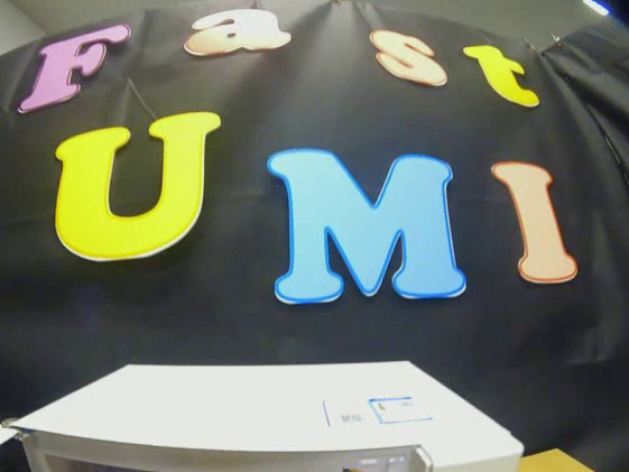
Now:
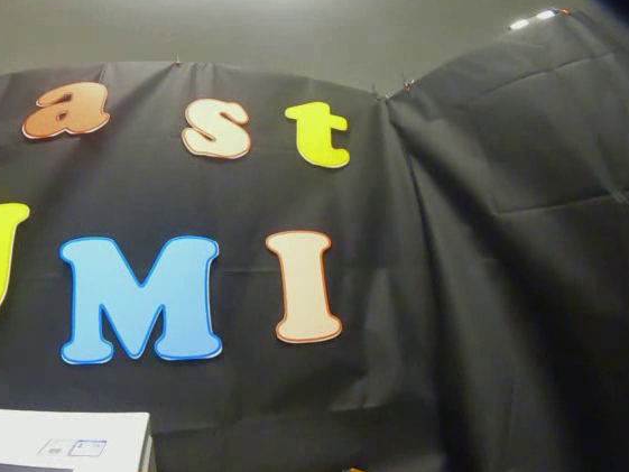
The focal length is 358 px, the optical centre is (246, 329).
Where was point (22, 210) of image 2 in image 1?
[210, 118]
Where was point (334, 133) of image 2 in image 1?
[516, 75]
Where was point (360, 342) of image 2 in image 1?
[591, 287]
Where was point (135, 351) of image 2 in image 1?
[369, 286]
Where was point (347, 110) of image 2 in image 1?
[515, 56]
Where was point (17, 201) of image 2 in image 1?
[200, 110]
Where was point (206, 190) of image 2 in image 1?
[417, 114]
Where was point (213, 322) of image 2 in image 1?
[456, 253]
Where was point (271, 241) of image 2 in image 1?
[497, 170]
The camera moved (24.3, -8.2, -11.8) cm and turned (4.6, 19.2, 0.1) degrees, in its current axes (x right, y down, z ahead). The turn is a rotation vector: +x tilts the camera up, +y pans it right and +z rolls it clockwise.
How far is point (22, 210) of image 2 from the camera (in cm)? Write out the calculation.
Same point in image 1: (210, 118)
Lens distortion: too large to triangulate
Depth by eye ≈ 64.7 cm
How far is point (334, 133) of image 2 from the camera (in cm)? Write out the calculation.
Same point in image 1: (516, 75)
Lens distortion: too large to triangulate
Depth by eye ≈ 87.2 cm
